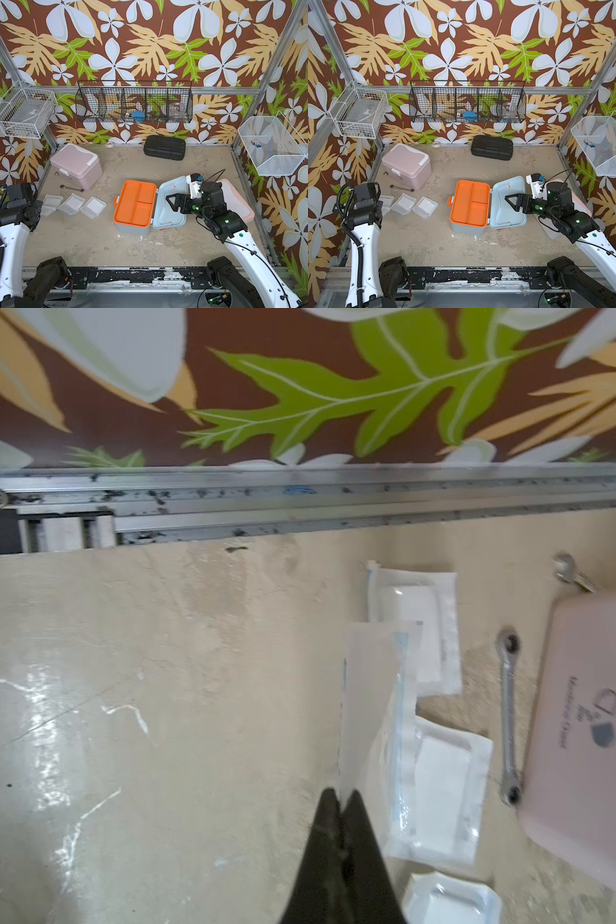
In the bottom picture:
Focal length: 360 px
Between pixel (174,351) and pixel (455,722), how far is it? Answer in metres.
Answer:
roughly 0.300 metres
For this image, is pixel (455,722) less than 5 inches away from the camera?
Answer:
no
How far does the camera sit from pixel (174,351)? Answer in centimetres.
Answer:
roughly 17.3 centimetres
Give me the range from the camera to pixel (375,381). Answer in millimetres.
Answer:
roughly 215 millimetres
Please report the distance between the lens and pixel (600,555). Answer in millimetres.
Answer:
roughly 358 millimetres
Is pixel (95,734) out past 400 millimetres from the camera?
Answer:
no
